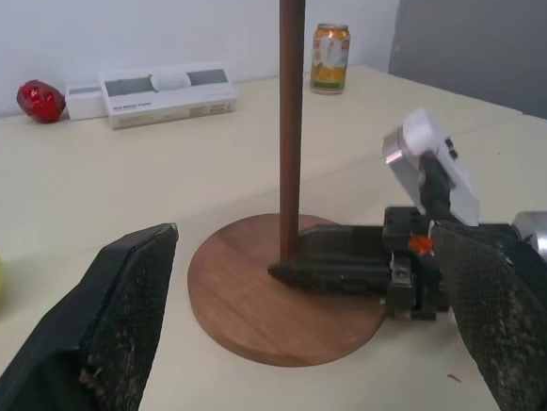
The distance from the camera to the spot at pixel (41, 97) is 20.3 in.
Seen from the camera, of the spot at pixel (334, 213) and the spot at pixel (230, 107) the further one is the spot at pixel (230, 107).
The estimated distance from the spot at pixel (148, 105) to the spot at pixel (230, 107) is 4.9 in.
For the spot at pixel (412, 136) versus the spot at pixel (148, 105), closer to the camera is the spot at pixel (412, 136).
